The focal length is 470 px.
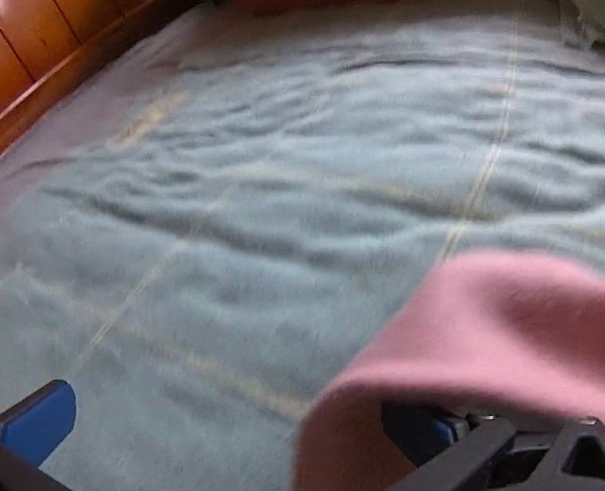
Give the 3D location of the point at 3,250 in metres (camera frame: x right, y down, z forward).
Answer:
(-0.286, 0.001, 0.389)

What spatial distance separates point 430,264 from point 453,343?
0.335 ft

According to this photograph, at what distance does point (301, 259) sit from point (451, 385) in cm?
15.9

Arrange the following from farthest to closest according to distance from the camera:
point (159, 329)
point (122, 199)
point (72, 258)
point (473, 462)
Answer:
point (122, 199) → point (72, 258) → point (159, 329) → point (473, 462)

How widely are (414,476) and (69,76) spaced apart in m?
0.847

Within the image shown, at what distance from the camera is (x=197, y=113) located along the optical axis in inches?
18.78

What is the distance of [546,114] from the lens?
1.021ft

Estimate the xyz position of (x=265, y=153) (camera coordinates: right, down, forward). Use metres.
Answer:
(-0.028, -0.073, 0.368)

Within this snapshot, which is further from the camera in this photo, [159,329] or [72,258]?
[72,258]

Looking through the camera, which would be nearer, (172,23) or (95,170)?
(95,170)

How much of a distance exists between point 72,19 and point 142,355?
751 millimetres

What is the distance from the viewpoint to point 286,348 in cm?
22.5

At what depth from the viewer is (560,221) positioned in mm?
236

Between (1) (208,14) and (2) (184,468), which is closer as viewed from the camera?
(2) (184,468)

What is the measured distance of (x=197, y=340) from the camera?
243mm

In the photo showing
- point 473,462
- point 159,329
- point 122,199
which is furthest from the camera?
point 122,199

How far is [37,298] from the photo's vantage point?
0.313 metres

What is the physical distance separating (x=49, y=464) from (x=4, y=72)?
683 millimetres

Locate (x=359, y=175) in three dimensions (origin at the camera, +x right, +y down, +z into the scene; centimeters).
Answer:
(3.8, -4.6, 30.9)

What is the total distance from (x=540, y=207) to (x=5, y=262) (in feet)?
1.399

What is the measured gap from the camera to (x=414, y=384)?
12.2cm

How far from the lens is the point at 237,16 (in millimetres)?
757

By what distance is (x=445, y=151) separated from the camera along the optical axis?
30.6 centimetres
